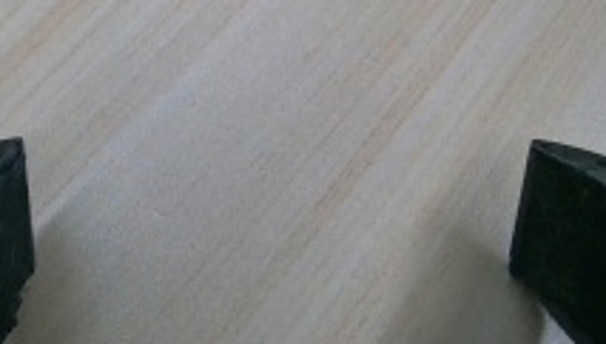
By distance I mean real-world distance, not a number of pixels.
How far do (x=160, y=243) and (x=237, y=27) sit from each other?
4.8 cm

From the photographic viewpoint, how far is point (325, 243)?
107 mm

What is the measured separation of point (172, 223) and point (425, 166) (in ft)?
0.153

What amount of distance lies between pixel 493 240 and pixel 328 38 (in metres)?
0.049

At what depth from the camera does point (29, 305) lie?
0.096 metres

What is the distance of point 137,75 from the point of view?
116 millimetres

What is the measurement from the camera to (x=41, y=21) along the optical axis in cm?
11.8

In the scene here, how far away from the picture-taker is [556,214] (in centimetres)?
8.7

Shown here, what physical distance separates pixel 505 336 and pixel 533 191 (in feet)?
0.091

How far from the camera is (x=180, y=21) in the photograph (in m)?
0.122

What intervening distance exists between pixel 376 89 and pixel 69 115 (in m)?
0.059

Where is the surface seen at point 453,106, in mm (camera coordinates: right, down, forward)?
(28, -13, 122)

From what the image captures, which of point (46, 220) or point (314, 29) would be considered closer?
point (46, 220)

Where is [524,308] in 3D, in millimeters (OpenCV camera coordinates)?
(35, 22, 107)

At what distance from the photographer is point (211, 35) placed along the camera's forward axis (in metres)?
0.122

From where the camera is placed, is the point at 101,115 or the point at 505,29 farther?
the point at 505,29

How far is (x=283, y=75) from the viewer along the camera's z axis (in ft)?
0.394

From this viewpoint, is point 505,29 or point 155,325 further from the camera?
point 505,29

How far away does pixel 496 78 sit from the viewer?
12.6 centimetres

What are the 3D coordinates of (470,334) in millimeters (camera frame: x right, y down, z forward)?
(26, 26, 104)

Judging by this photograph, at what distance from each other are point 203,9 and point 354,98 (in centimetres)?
3.6
